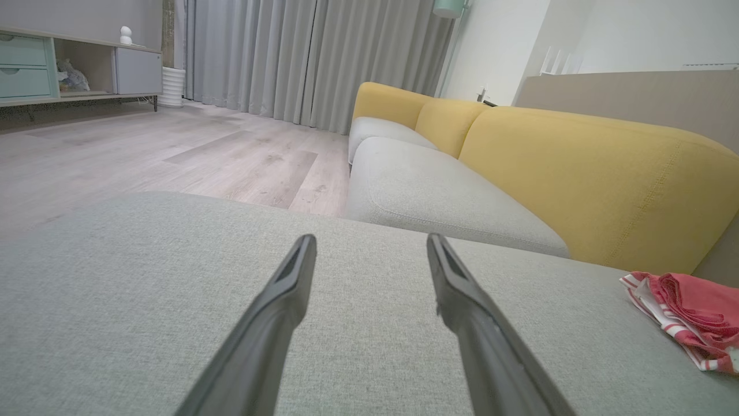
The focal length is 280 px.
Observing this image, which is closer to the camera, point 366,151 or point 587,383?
point 587,383

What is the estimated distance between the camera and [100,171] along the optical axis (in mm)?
1184

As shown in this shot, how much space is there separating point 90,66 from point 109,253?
2554 millimetres

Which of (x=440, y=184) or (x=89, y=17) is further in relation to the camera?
(x=89, y=17)

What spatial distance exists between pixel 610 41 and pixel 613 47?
0.178ft

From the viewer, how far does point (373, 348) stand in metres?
0.22

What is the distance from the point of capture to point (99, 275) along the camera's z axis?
0.23 metres

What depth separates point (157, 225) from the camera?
31.9 centimetres

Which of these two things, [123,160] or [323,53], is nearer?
[123,160]

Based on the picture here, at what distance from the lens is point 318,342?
0.21 meters

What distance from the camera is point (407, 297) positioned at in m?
0.28

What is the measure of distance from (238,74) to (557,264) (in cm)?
382.4

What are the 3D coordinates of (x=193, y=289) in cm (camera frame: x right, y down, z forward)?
(-14.9, 5.9, 23.6)

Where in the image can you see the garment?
(686, 312)

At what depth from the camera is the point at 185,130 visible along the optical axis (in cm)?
210.5

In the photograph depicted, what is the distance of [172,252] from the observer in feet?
0.91

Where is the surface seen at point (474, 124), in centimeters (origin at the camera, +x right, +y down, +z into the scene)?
(59.1, -53.8, 157.7)

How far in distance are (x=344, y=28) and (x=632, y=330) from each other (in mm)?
3716
